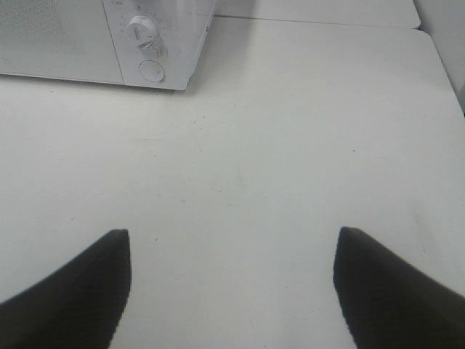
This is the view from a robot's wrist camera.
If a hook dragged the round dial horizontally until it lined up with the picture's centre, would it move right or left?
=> right
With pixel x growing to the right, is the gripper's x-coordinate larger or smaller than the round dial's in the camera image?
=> larger
